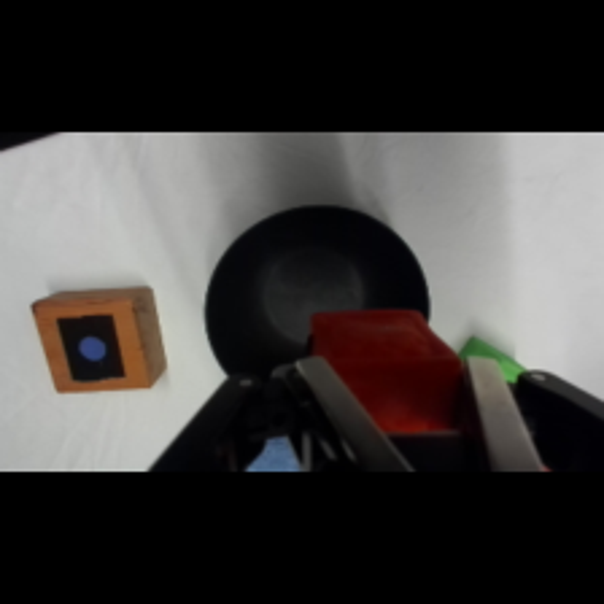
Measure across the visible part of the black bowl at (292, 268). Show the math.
Actual size ≈ 16.2 cm
Opposite edges: (204, 320), (407, 245)
Size in the image = √((407 - 204)² + (320 - 245)²) = 216 px
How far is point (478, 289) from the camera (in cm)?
31.0
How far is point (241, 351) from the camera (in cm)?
28.2
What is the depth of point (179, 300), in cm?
31.2
